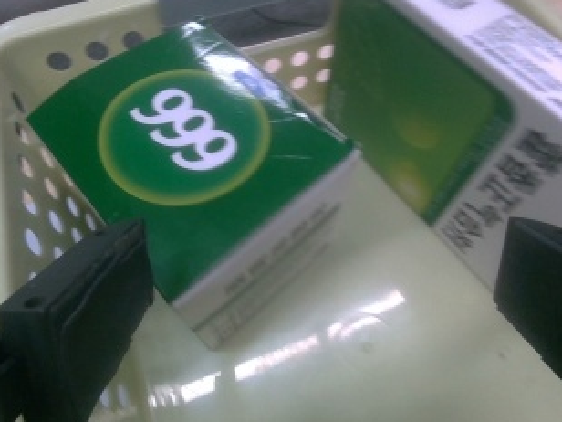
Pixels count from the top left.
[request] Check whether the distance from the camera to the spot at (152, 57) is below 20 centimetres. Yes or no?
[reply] yes
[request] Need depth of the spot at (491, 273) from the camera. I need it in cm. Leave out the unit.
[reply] 17.4
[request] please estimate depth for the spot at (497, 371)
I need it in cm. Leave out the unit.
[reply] 16.8
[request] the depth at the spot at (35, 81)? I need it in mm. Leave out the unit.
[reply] 160
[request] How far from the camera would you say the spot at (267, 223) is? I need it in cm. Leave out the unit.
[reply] 11.8
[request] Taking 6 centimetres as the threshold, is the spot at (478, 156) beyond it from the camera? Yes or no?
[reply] yes
